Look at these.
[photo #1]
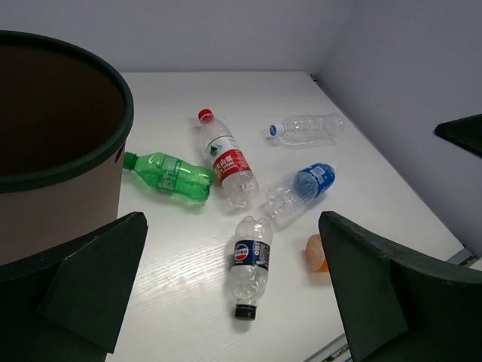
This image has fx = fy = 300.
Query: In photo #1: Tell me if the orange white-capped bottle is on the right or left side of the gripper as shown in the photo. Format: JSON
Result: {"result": "right"}
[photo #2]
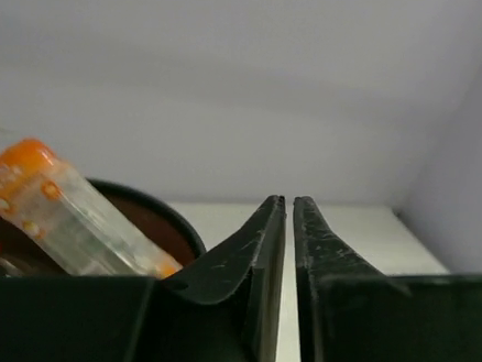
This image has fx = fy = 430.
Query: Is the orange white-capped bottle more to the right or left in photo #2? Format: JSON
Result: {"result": "left"}
